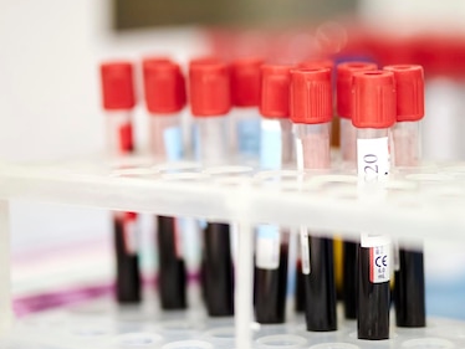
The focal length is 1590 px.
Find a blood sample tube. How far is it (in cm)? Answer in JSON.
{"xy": [372, 176], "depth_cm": 58.2}
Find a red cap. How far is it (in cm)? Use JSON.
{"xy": [209, 87], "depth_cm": 64.3}
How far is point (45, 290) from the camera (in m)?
0.71
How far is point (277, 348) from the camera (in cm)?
59.7
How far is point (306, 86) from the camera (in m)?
0.60
